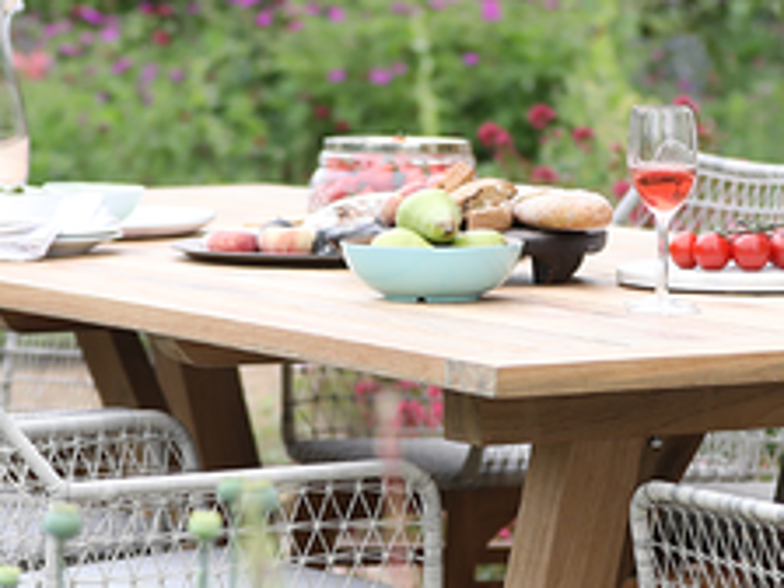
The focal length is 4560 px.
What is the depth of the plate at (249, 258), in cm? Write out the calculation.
Opposite edges: (178, 252), (343, 260)
Actual span ≈ 20.7 cm
Span in the image = √((343 - 178)² + (260 - 252)²) = 165 px
Depth = focal length · actual span / span in the image = 4560 · 20.7 / 165 = 572.1 cm
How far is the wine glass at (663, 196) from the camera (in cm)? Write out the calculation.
Opposite edges: (662, 106), (662, 312)
Actual span ≈ 22.7 cm
Span in the image = 312 - 106 = 206 px
Depth = focal length · actual span / span in the image = 4560 · 22.7 / 206 = 502.5 cm
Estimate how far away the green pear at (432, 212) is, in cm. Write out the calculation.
Opposite edges: (395, 216), (462, 217)
Actual span ≈ 7.6 cm
Span in the image = √((462 - 395)² + (217 - 216)²) = 67 px
Depth = focal length · actual span / span in the image = 4560 · 7.6 / 67 = 517.3 cm
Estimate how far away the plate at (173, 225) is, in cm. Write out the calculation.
Opposite edges: (123, 225), (213, 220)
Actual span ≈ 12.7 cm
Span in the image = √((213 - 123)² + (225 - 220)²) = 90 px
Depth = focal length · actual span / span in the image = 4560 · 12.7 / 90 = 643.5 cm
